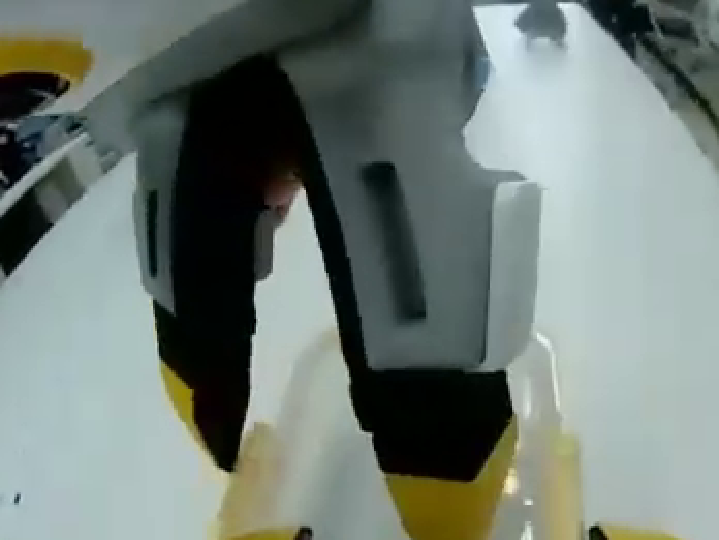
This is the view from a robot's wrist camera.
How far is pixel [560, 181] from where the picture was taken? 361 millimetres
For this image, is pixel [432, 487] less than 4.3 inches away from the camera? Yes
